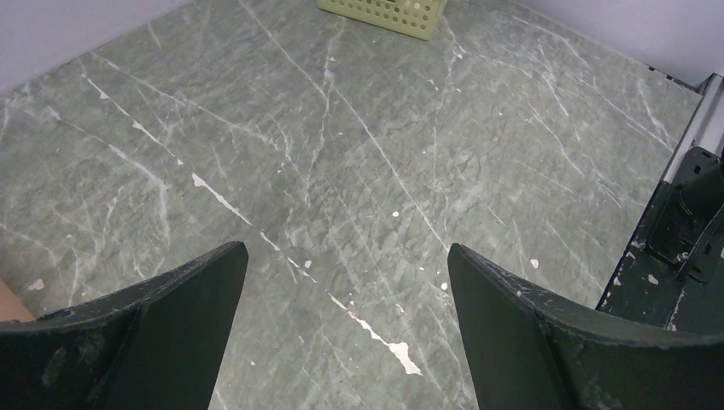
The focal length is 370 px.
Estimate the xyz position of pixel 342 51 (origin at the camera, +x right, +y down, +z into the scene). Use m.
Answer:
(-0.027, -0.232, 0.548)

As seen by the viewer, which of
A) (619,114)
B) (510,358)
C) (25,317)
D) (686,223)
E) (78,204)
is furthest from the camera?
(619,114)

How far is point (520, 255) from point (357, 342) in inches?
7.88

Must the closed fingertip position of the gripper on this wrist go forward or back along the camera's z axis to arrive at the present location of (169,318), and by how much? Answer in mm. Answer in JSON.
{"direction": "back", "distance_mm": 59}

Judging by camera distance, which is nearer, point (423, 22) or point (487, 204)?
point (487, 204)

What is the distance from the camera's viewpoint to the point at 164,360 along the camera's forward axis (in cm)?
8.8

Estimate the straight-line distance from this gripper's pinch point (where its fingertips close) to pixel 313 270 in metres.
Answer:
0.237

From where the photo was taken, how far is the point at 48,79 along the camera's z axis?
481 millimetres

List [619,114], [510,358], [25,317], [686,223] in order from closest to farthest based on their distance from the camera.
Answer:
[510,358] → [25,317] → [686,223] → [619,114]

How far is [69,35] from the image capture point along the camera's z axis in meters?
0.486

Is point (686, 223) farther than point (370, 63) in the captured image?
No

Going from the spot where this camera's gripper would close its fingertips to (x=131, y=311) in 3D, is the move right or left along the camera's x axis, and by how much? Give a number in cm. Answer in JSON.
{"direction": "left", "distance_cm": 4.3}

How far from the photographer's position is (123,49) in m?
0.518

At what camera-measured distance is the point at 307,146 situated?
17.94 inches

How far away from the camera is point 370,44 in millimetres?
559

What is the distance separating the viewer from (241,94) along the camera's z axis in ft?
1.611

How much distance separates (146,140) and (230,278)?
39.3cm

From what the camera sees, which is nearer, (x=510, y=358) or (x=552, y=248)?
(x=510, y=358)

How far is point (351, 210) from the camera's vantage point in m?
0.415

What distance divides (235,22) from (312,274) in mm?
425

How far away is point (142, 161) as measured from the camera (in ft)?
1.403

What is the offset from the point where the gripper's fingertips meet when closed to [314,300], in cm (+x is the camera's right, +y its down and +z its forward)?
(-4.0, 7.4, 21.4)

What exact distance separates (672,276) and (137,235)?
57.7 centimetres

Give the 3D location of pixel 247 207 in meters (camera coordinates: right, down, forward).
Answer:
(-0.126, 0.000, 0.409)

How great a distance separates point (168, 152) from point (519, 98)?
473 millimetres

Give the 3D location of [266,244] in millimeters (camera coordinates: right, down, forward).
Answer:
(-99, 39, 388)

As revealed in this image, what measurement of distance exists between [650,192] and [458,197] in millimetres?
248
